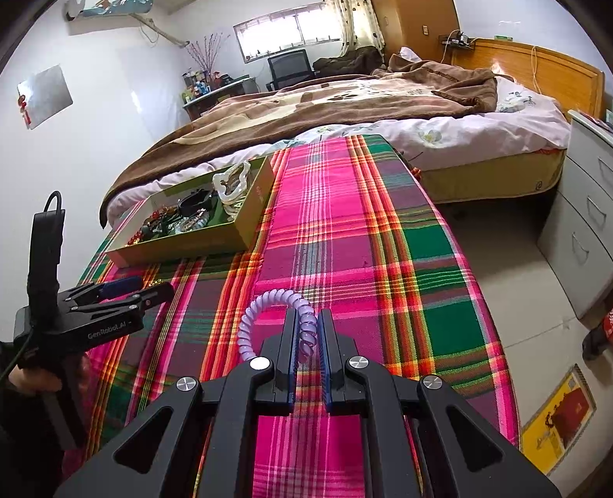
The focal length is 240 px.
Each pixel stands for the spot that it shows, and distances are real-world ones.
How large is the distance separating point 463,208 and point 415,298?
0.95 meters

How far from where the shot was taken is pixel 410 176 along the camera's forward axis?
25.4 centimetres

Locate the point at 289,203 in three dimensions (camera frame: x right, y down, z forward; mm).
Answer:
(-19, -52, 270)

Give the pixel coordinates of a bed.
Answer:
(347, 101)

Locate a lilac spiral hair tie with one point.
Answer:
(277, 299)

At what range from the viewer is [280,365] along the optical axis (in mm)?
80

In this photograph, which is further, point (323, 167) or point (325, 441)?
point (323, 167)

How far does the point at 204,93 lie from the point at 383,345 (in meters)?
2.79

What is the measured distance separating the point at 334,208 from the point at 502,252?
0.81m

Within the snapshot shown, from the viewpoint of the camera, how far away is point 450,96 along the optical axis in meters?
0.69

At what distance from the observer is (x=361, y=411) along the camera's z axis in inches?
2.54

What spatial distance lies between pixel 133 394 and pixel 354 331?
194 mm

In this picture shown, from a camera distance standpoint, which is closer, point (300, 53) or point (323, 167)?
point (323, 167)

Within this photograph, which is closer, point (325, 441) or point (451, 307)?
point (325, 441)

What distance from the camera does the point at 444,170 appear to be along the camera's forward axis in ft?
1.75

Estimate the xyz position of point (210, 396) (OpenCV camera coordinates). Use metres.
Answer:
(-0.032, 0.049, 0.064)

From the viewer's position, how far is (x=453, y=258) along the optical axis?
16.1 cm

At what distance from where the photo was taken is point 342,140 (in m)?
0.37

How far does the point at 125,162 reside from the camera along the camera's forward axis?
1.32 meters
